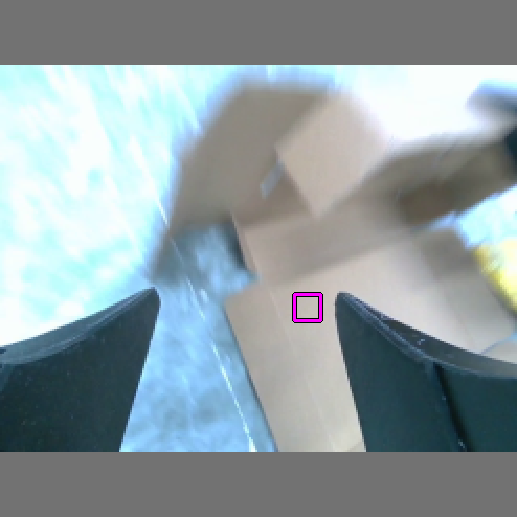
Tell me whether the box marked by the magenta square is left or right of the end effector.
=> Right
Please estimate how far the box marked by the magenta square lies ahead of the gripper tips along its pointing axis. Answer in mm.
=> 92 millimetres
